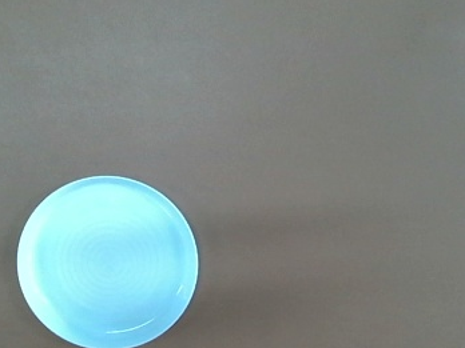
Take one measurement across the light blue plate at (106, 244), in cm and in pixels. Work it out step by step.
True size ≈ 18.4 cm
Edge pixels: (18, 263), (197, 263)
Size in the image = 197 - 18 = 179 px
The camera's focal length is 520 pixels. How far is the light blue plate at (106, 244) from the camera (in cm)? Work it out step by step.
Depth = focal length * true size / size in the image = 520 * 18.4 / 179 = 53.5 cm
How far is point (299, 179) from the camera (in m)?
0.545
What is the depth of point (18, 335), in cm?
56.0
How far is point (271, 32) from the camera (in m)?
0.513
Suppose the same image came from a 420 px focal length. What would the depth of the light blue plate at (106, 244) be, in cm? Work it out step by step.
Depth = focal length * true size / size in the image = 420 * 18.4 / 179 = 43.2 cm
